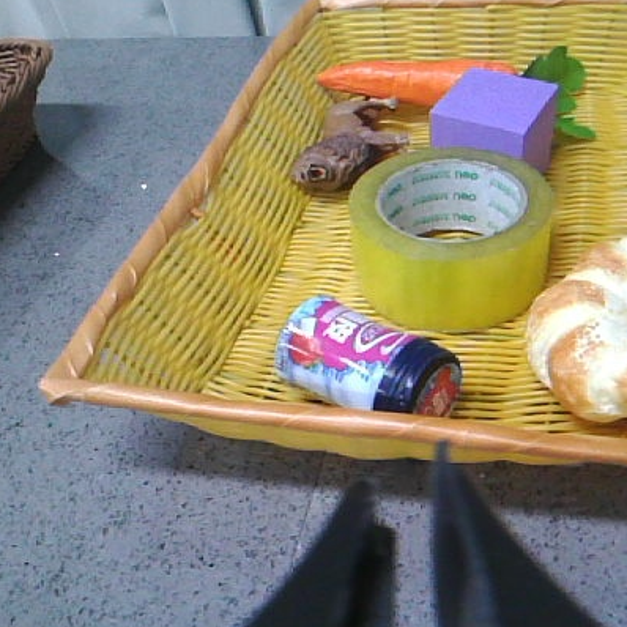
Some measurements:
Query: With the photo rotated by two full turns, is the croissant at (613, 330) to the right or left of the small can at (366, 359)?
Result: right
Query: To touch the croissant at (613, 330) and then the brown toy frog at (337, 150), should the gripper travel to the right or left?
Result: left
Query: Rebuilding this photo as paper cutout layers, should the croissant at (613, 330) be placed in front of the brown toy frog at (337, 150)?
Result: yes
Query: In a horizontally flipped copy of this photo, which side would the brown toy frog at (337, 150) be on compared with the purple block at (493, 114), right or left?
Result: right
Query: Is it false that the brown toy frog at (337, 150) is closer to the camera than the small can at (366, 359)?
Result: yes
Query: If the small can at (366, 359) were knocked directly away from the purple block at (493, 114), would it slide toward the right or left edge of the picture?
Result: left
